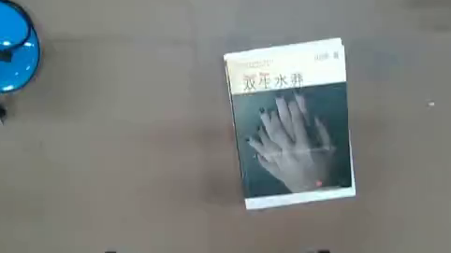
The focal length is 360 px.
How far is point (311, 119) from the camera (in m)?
0.527
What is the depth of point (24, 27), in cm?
54.1
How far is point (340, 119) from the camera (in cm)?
52.5
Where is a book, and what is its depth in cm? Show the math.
Pixel: (288, 90)
Opposite edges: (283, 46), (304, 202)
Size in the image = sqrt((304 - 283)^2 + (202 - 46)^2) = 157 px
Real size ≈ 23.4 cm
Distance = focal length * real size / size in the image = 360 * 23.4 / 157 = 53.7 cm
